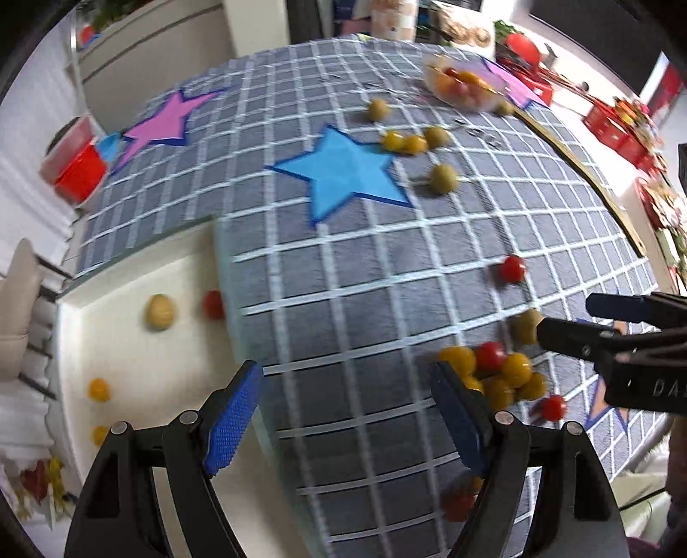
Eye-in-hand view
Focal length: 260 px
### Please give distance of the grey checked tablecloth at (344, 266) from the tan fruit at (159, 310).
Estimated: 13.7 centimeters.

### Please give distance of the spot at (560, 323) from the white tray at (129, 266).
Estimated: 30.6 centimeters.

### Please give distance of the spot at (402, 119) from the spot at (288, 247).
Estimated: 20.2 centimeters.

